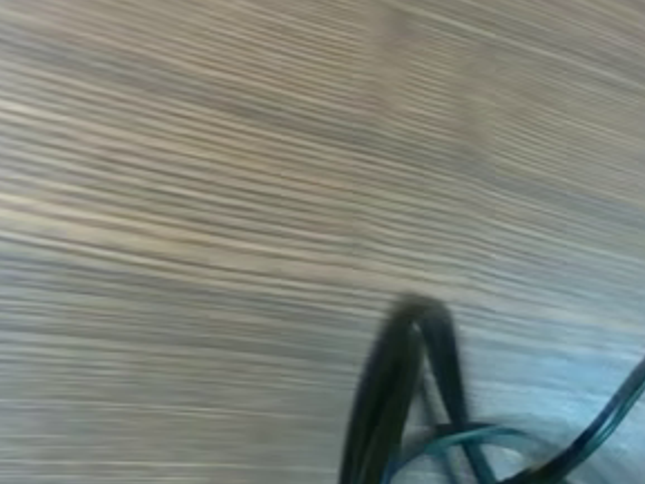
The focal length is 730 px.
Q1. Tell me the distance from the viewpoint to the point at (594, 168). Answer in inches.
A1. 10.7in

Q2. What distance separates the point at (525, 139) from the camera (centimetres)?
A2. 26.0cm

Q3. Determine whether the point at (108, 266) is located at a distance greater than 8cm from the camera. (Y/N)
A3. Y

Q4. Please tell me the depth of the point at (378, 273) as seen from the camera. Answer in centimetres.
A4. 22.8cm

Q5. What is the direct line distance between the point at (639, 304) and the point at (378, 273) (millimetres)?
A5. 114mm

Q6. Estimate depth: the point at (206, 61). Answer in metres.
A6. 0.215m

